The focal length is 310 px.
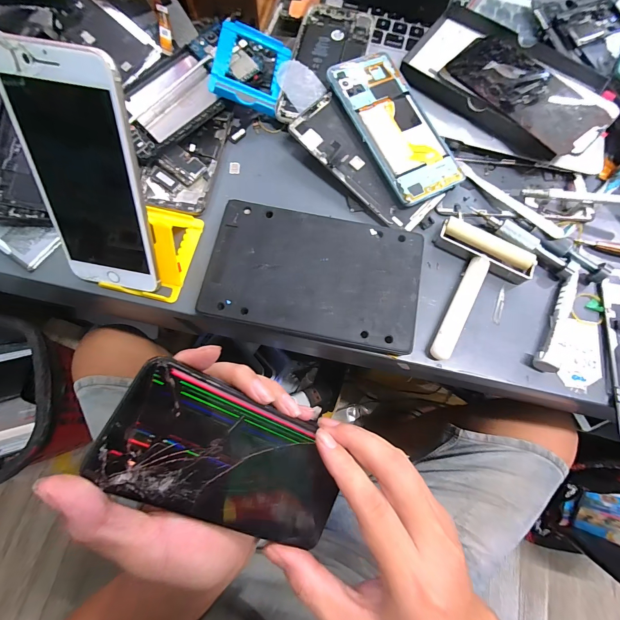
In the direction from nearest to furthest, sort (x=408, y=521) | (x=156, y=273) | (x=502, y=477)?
(x=408, y=521)
(x=156, y=273)
(x=502, y=477)

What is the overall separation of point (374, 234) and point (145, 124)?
238 millimetres

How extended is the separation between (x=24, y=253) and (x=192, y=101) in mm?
208

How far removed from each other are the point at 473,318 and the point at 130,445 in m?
0.270

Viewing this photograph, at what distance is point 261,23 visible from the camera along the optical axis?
34.0 centimetres

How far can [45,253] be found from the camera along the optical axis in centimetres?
27.3

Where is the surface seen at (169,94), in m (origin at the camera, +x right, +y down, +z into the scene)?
(-0.138, -0.211, 0.308)

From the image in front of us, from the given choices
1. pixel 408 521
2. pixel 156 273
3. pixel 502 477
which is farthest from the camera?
pixel 502 477

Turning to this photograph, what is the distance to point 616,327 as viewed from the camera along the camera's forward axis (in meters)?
0.265

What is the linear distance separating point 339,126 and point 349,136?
0.046 ft

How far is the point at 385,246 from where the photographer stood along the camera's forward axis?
0.270 meters

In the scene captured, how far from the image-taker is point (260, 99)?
0.307m

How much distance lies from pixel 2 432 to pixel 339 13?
879mm

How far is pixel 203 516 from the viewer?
17.8cm

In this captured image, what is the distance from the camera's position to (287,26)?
348 millimetres

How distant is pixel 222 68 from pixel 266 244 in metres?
0.187

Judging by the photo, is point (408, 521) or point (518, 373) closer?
point (408, 521)

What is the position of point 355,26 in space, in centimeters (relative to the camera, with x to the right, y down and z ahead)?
(4.8, -29.9, 33.3)

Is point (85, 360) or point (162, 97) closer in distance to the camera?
point (162, 97)

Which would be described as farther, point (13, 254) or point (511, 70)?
point (511, 70)

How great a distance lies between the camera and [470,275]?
0.890ft

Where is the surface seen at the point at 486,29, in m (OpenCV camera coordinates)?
(0.185, -0.293, 0.330)

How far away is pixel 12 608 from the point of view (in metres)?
0.769
